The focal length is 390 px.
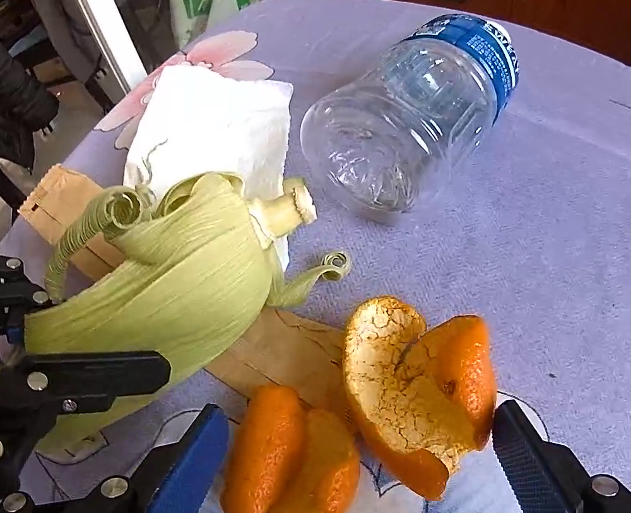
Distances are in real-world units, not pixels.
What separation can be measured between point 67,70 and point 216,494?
1.364 meters

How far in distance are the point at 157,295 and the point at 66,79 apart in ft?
4.738

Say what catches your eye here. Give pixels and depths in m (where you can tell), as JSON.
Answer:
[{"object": "clear plastic bottle", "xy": [417, 109]}, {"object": "orange peels", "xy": [404, 391], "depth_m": 0.115}, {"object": "white paper napkin", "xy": [212, 122], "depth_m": 0.207}]

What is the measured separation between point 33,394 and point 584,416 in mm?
188

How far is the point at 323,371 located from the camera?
140mm

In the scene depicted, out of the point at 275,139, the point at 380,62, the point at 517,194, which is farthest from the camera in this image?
the point at 275,139

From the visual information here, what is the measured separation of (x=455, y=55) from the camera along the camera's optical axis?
14.3cm

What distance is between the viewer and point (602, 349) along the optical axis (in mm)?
125

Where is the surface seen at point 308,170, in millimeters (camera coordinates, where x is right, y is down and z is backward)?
(-4, -46, -202)

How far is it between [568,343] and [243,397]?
0.133m

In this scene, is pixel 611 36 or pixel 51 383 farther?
pixel 611 36

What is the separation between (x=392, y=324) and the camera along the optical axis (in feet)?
0.439

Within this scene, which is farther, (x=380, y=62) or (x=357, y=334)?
(x=380, y=62)

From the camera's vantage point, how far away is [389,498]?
0.368ft

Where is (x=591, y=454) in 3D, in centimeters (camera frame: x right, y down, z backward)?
(10.3, 7.2, -10.4)

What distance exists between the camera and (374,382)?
0.398 feet

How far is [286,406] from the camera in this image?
0.124 meters

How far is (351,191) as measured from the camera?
17.4cm
